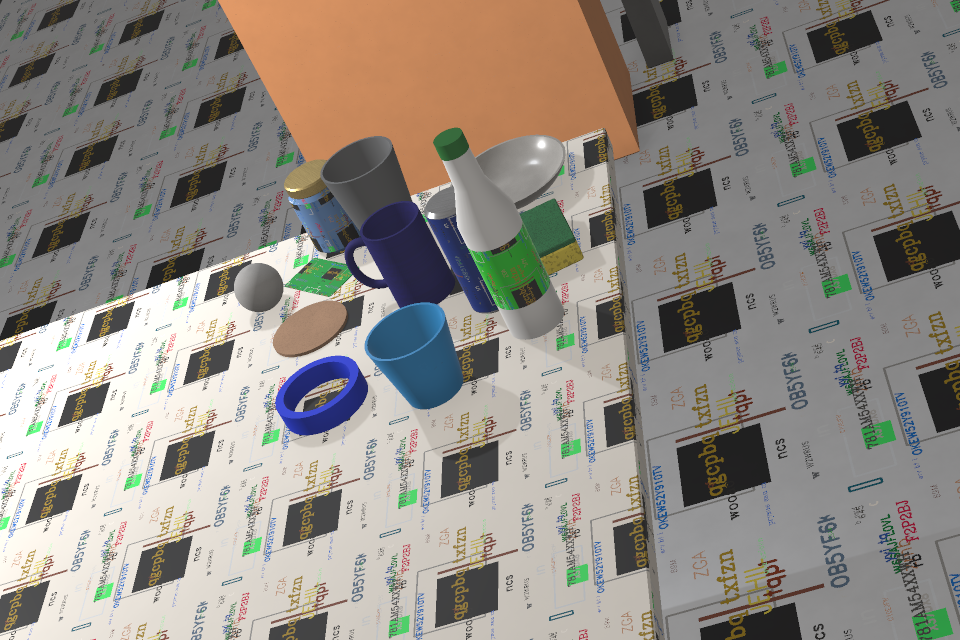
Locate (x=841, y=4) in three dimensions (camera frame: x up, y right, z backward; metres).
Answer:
(0.608, 0.696, -3.257)

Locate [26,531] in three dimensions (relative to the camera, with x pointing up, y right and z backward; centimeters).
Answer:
(-22.5, -48.2, -179.7)

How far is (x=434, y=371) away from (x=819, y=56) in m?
1.72

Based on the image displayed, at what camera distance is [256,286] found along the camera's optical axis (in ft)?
6.30

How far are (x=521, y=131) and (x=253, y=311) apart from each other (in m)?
1.25

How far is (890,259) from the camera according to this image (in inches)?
101.83

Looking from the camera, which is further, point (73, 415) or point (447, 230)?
point (73, 415)

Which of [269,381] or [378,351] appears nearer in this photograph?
[378,351]

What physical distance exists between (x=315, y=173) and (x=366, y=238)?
203 mm

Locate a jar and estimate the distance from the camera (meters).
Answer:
[319,209], 1.957 meters

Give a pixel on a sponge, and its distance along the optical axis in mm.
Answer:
[552,236], 1779 mm

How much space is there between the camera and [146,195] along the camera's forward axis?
3842 millimetres

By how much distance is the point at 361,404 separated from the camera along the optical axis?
173.2 cm

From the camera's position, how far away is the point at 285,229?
3447 millimetres

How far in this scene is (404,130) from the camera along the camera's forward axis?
310.4 cm

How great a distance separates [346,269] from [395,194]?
11.2 cm

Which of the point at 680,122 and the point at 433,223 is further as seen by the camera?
the point at 680,122

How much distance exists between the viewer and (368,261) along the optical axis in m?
1.95

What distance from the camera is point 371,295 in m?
1.89
